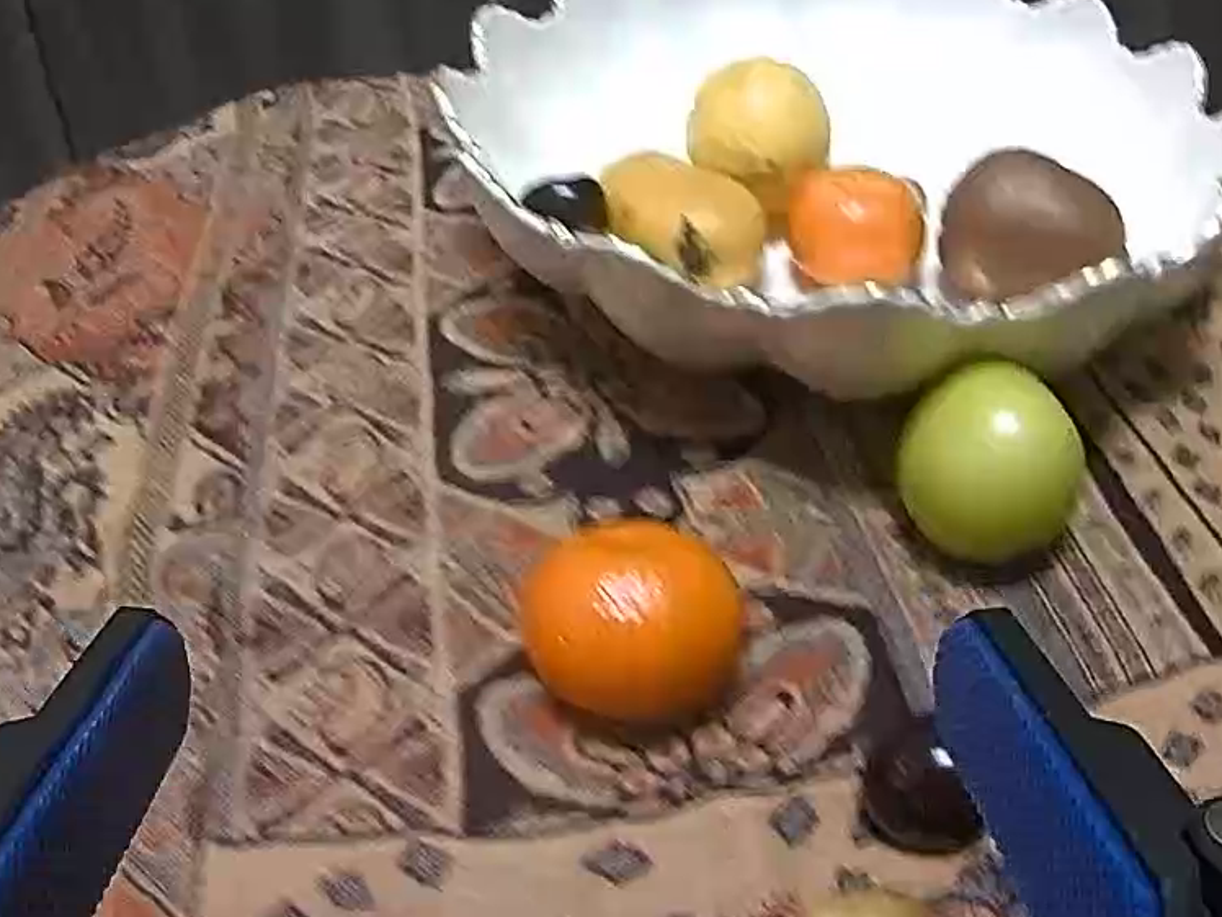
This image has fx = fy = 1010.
Query: In the camera view, does sliding the orange located at 633,620 toward the green apple mean moving it right or left?
A. right
B. left
Result: A
Query: In a camera coordinate system whose z axis points into the scene, would the green apple sit at a higher z than the small speckled yellow fruit located at 758,118?
A. no
B. yes
Result: A
Query: From the camera's view, the orange located at 633,620 is not on which side of the green apple: right or left?
A. left
B. right
Result: B
Query: For which would a laser rangefinder at the camera measure a shorter light flight time: the small speckled yellow fruit located at 758,118 or the green apple?
A. the small speckled yellow fruit
B. the green apple
Result: B
